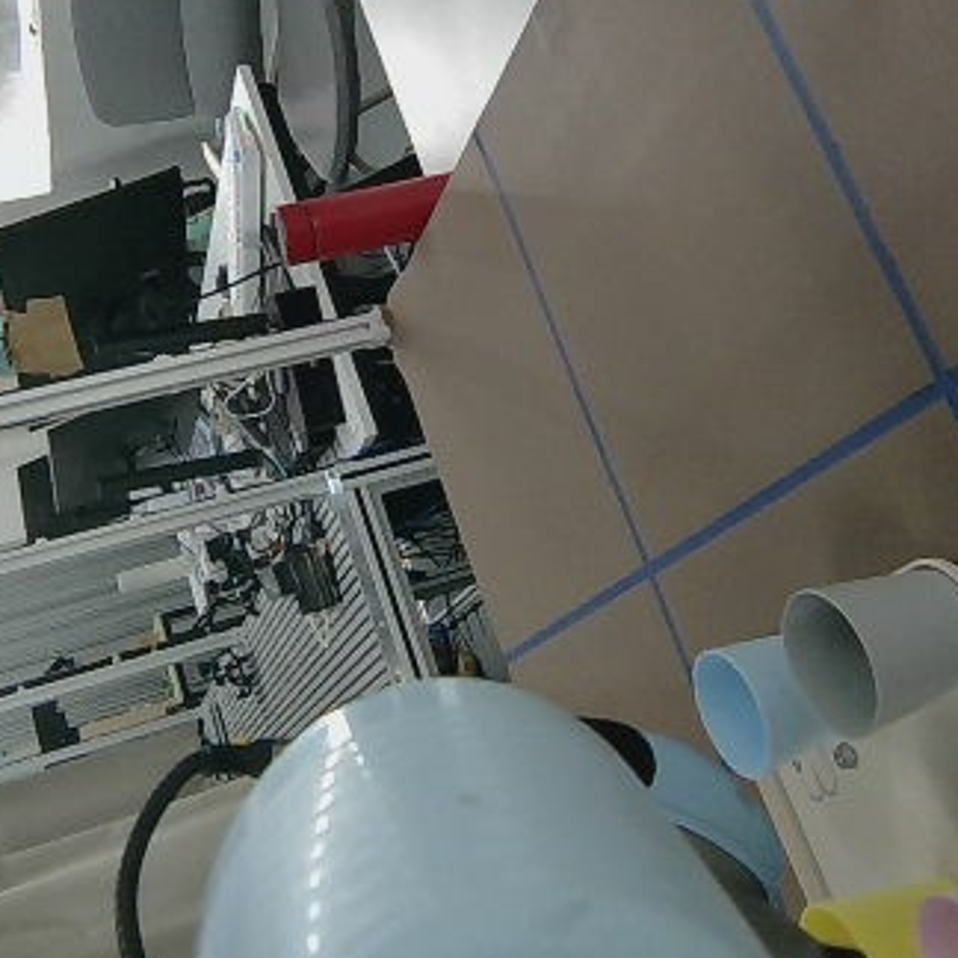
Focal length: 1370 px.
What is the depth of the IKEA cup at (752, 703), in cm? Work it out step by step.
True span ≈ 6.8 cm
Endpoints: (723, 648), (783, 760)
Span in the image = √((783 − 723)² + (760 − 648)²) = 127 px
Depth = focal length × true span ÷ span in the image = 1370 × 6.8 ÷ 127 = 73.4 cm
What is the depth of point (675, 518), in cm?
99.6
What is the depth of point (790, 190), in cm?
77.7
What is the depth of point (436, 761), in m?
0.173
